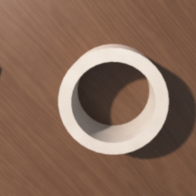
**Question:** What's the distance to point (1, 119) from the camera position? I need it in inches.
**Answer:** I'd estimate 12.9 in.

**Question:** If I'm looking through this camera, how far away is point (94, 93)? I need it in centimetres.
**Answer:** Maybe 31.5 cm.

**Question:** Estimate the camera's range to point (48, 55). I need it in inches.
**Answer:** The camera is 12.1 in from point (48, 55).

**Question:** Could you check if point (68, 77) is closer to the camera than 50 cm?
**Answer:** yes

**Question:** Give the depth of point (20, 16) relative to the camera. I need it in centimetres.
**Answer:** Around 29.9 cm.

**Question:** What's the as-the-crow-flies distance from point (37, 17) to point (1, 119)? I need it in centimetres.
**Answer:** Looks like 11.8 cm.

